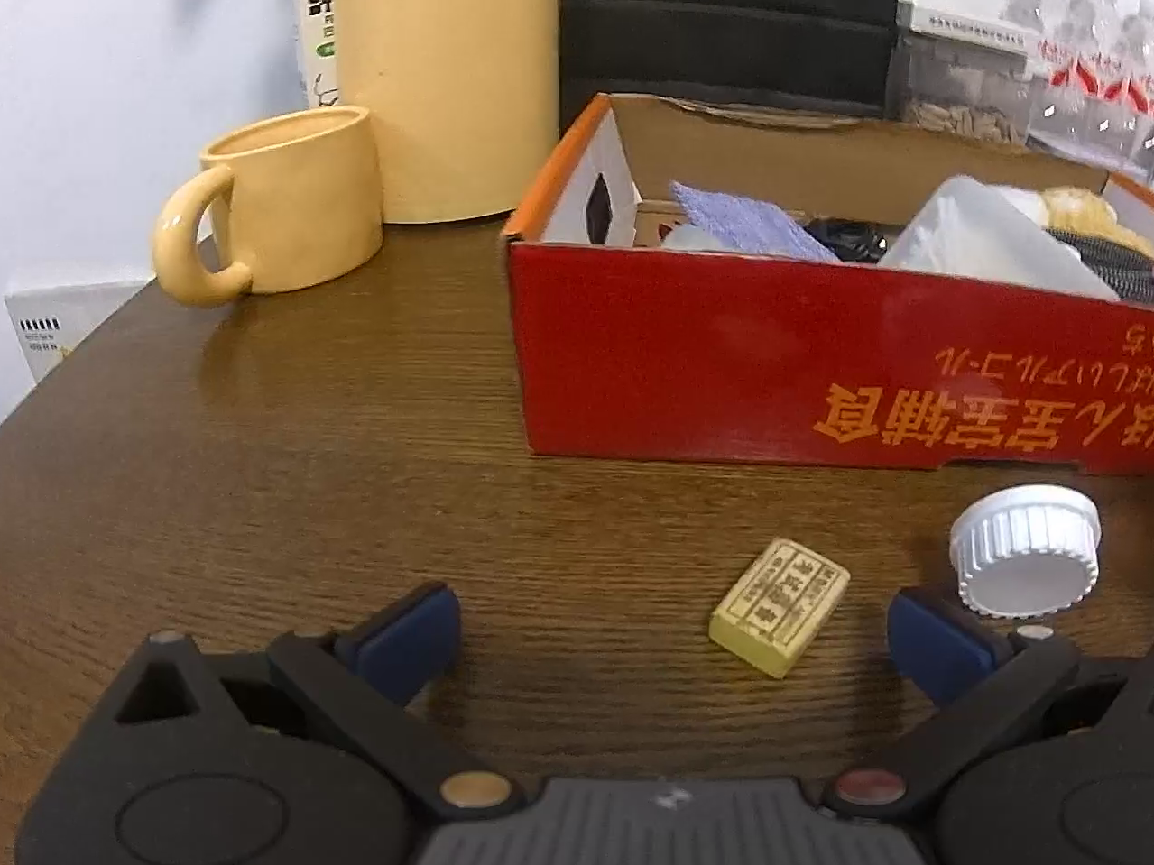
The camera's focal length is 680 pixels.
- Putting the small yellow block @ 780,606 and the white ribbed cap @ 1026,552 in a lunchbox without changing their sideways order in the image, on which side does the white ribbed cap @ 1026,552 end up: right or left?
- right
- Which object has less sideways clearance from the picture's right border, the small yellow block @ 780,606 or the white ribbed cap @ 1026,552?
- the white ribbed cap
